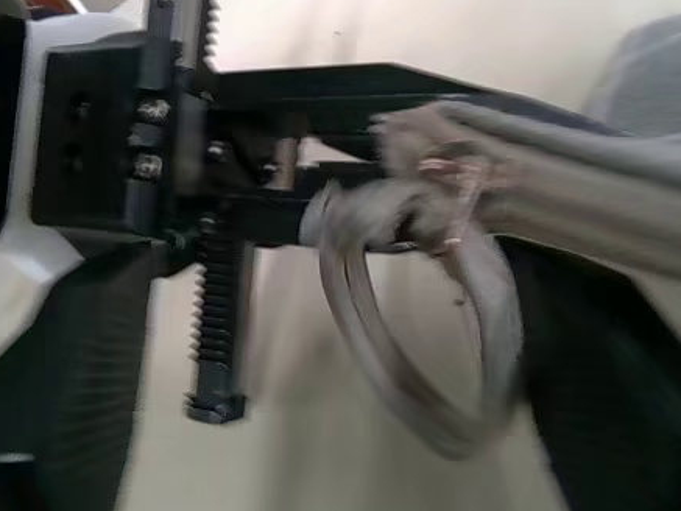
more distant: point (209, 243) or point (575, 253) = point (209, 243)
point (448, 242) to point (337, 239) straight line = 1.6 cm
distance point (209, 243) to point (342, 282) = 4.8 cm
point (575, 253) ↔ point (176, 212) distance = 6.9 cm
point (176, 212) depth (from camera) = 11.2 cm
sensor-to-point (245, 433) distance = 15.9 cm
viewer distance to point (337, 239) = 9.0 cm
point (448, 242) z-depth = 8.4 cm
